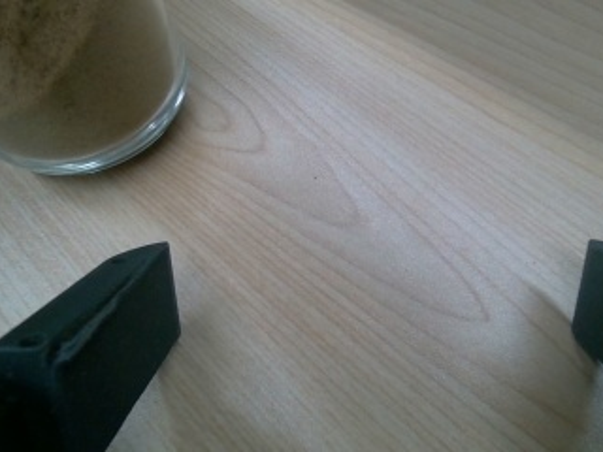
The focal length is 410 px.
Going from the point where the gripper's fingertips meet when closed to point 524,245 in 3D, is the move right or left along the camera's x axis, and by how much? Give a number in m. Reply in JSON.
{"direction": "right", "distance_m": 0.053}

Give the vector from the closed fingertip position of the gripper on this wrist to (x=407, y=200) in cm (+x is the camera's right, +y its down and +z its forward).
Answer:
(1.8, -1.5, 2.5)

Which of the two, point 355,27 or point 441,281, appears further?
point 355,27

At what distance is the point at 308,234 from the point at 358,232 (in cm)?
1.7

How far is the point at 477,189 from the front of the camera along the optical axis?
0.446 feet

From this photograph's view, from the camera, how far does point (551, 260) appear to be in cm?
12.2

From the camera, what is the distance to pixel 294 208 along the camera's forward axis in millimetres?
140

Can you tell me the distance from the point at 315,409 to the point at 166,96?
4.44 inches

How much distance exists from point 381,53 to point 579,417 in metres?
0.145

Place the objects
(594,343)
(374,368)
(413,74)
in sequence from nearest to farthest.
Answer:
(594,343), (374,368), (413,74)

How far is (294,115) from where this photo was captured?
0.515ft

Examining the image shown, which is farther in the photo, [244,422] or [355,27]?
[355,27]

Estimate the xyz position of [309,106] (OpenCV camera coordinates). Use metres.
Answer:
(0.004, -0.046, 0.159)

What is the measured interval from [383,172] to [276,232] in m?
0.043

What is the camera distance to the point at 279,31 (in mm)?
179

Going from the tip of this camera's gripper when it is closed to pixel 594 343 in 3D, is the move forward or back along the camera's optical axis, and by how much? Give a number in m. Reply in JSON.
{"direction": "back", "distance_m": 0.030}

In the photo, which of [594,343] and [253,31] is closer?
[594,343]

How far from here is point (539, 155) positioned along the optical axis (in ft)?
0.459

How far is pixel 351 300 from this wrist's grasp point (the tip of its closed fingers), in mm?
20

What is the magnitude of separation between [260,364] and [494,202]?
0.091 meters

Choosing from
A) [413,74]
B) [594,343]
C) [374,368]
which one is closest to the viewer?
[594,343]

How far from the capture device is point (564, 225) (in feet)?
0.417

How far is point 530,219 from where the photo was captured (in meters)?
0.129

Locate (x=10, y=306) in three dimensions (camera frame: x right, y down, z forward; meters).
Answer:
(-0.090, 0.025, 0.134)

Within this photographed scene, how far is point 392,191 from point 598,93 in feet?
0.310

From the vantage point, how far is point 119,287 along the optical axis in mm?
74

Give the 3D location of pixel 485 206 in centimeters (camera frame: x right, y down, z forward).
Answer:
(6.2, -0.7, 13.3)
